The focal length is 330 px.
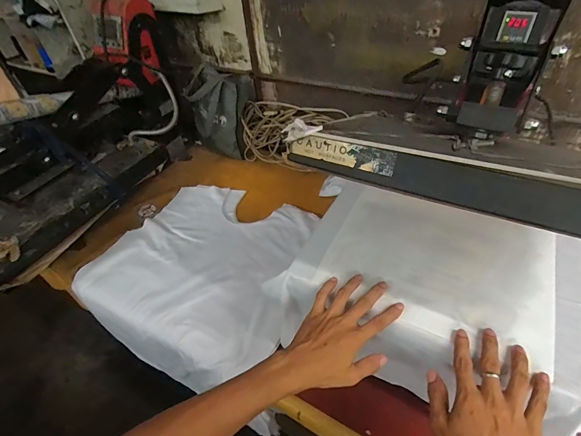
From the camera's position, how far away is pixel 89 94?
89.9cm

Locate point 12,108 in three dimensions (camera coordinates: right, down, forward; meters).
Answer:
(-0.642, -0.253, 0.760)

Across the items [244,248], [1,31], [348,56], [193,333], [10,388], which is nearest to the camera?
[193,333]

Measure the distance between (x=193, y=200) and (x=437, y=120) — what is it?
71.1cm

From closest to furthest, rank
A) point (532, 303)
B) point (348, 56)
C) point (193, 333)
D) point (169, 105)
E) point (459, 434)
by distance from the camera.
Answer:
point (459, 434) → point (532, 303) → point (193, 333) → point (348, 56) → point (169, 105)

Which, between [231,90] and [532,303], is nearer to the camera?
[532,303]

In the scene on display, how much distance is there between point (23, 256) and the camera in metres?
0.721

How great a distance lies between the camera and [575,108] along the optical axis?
0.765 metres

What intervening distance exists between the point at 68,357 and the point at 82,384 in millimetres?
152

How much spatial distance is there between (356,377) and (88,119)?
99.4 centimetres

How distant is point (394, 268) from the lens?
0.507 meters

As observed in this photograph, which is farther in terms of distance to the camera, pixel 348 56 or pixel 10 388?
pixel 10 388

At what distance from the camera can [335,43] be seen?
3.057 feet

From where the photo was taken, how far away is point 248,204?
0.995 metres

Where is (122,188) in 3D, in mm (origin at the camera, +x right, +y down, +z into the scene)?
(-453, -79, 891)

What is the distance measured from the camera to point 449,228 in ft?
1.792

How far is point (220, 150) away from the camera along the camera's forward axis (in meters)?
1.147

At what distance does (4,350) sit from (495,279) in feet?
6.829

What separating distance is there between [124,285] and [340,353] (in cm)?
62.4

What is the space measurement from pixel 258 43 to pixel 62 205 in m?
0.721

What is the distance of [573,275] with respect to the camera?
46.7cm

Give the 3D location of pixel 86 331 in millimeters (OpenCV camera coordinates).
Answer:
(-978, 542, 1579)

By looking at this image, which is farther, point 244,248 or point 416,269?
point 244,248
